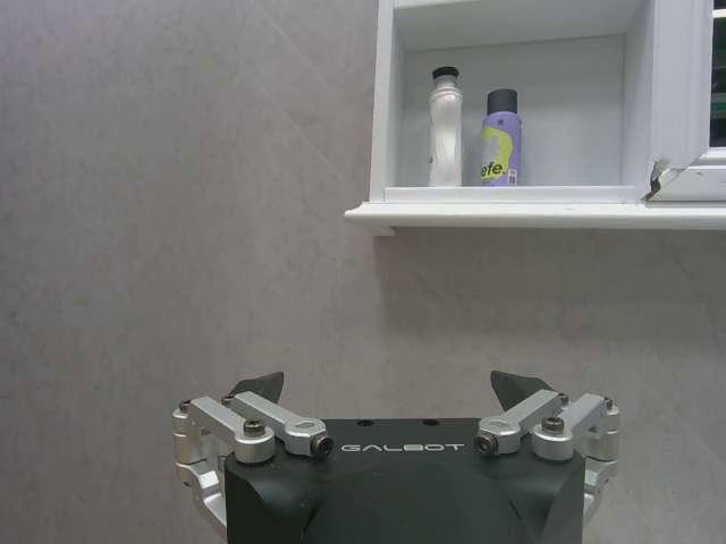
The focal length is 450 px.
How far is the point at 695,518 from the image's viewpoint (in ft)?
1.600

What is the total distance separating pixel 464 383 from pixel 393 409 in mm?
100

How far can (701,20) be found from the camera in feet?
1.327

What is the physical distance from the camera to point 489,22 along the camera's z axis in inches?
20.25

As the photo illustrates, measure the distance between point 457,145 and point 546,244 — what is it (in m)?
0.163

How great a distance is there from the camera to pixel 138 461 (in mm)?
677

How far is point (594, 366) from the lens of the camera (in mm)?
520

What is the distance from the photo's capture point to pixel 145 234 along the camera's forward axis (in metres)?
0.688

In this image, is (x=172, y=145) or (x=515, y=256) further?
(x=172, y=145)

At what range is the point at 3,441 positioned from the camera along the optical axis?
0.747 metres

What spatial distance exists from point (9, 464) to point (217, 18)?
0.805 meters

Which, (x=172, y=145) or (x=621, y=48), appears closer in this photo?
(x=621, y=48)

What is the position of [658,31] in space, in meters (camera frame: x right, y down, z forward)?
(0.278, -0.234, 0.416)

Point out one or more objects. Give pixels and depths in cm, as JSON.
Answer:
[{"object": "bottles", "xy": [447, 127], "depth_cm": 50.4}]

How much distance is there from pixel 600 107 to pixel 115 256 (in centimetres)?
72.1

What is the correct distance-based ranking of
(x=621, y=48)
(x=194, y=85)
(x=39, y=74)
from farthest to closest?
(x=39, y=74), (x=194, y=85), (x=621, y=48)

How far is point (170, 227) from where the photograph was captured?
2.221 ft

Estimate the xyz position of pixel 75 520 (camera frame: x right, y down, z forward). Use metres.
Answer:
(-0.464, 0.390, 0.705)
